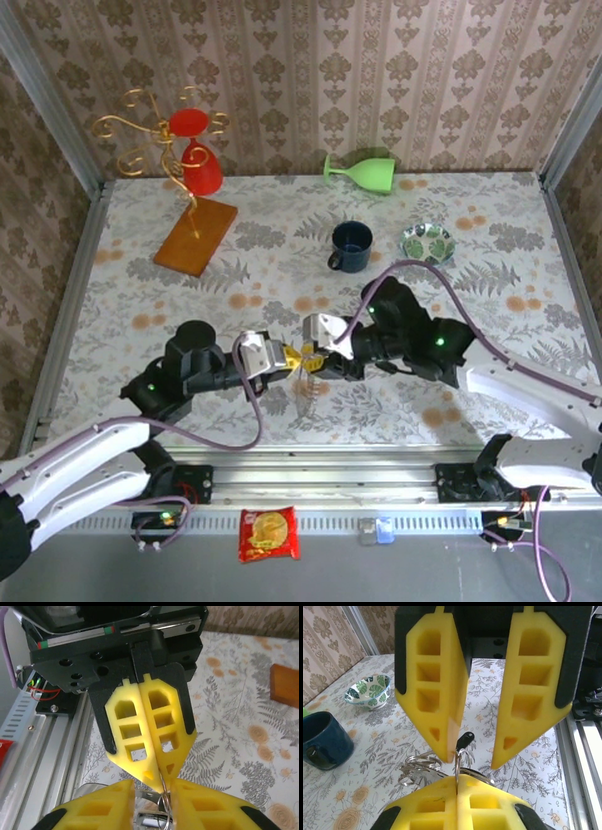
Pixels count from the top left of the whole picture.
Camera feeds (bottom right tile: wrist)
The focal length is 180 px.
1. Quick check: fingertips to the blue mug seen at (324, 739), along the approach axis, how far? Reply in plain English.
8 inches in the pointing direction.
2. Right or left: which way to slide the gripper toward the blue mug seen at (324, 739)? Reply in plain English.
Left, judging by the image.
